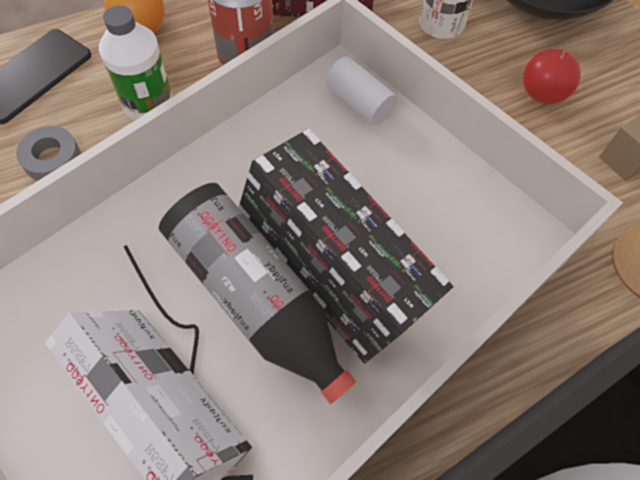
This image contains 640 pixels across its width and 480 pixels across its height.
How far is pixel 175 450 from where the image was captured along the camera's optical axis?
444mm

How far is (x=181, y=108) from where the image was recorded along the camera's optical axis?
0.638 meters

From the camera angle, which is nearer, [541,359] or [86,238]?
[541,359]

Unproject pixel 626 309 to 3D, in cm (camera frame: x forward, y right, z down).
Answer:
(61.3, 31.7, 7.2)

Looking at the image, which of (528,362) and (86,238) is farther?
(86,238)

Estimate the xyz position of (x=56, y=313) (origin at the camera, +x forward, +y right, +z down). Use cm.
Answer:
(59.2, -26.3, 7.3)

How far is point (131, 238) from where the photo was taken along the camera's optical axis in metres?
0.633

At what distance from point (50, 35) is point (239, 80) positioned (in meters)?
0.279

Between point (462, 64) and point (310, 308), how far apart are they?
1.439 feet

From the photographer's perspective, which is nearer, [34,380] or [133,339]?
[133,339]

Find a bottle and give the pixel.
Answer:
(133, 63)

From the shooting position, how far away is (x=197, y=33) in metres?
0.778

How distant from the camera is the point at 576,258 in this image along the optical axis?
639 millimetres

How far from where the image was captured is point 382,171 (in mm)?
681

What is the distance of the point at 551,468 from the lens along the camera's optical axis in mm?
536

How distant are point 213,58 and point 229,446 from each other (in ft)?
1.599

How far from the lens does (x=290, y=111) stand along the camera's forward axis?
2.356 ft

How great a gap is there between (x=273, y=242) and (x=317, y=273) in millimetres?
58
